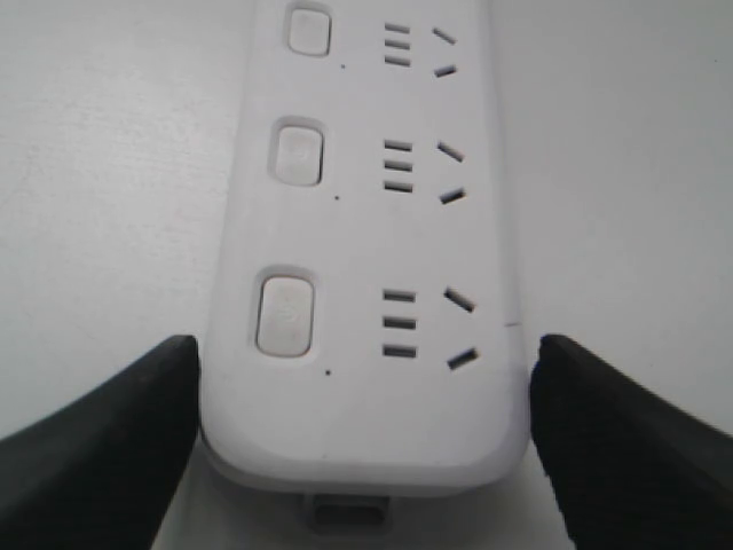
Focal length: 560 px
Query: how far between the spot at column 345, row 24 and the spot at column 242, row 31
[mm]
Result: 51 millimetres
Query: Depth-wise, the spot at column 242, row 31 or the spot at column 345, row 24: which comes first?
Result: The spot at column 345, row 24
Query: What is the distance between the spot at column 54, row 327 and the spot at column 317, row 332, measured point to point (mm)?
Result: 69 millimetres
